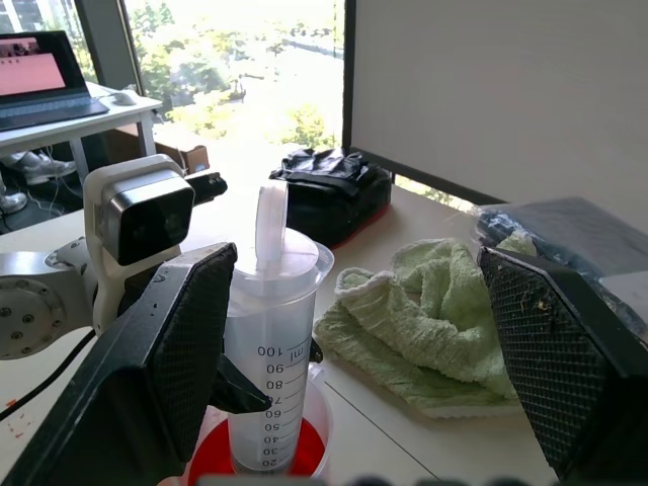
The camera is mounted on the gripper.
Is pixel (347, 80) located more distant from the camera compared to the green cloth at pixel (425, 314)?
yes
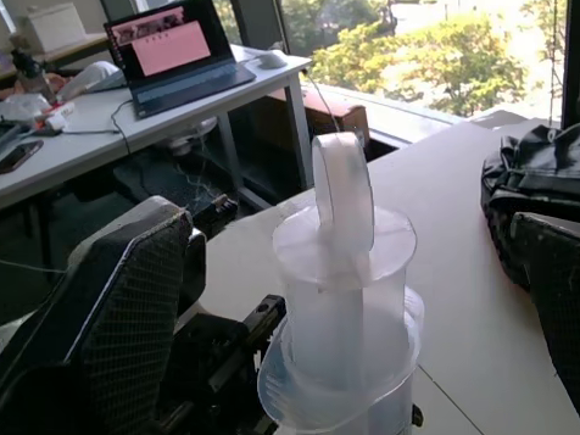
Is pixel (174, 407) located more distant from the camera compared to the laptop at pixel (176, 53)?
no
